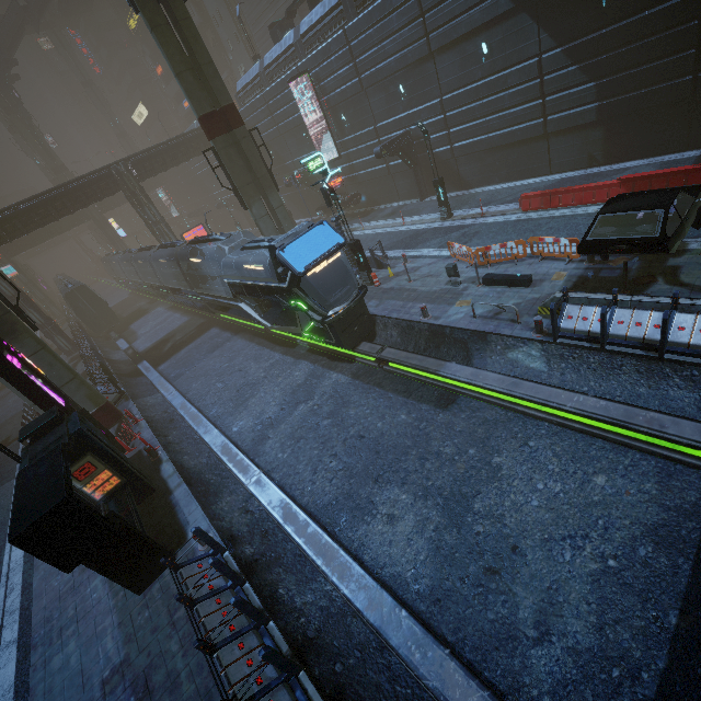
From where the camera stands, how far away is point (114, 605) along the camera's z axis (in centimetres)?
920

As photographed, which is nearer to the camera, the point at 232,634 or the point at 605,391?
the point at 232,634

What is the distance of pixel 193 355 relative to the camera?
23.9 m

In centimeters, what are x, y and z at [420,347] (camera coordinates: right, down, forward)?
(279, -11, 1408)

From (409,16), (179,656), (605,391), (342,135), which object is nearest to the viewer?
(179,656)

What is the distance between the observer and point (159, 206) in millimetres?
73375

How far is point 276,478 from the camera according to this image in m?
12.0

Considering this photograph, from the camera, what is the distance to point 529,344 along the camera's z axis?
11.0m

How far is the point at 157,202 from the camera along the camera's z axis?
71938 mm

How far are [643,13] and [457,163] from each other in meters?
10.9

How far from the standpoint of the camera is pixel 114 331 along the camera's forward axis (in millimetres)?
35500

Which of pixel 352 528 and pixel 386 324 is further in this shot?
pixel 386 324

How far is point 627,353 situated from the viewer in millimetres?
9078

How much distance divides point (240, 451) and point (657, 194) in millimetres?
15239

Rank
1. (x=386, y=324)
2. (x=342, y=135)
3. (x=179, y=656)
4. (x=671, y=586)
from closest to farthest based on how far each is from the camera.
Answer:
(x=671, y=586) → (x=179, y=656) → (x=386, y=324) → (x=342, y=135)

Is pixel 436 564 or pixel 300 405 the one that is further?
pixel 300 405

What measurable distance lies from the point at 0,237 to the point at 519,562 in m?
40.6

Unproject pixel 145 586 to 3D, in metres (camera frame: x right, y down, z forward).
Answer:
(-5.38, 6.19, 9.19)

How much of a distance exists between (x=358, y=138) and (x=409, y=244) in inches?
525

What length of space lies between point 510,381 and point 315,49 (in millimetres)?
29526

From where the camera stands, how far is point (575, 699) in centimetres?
564

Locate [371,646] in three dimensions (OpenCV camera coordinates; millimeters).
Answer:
(436, 6046, 7152)

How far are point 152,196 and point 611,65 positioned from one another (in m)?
78.4
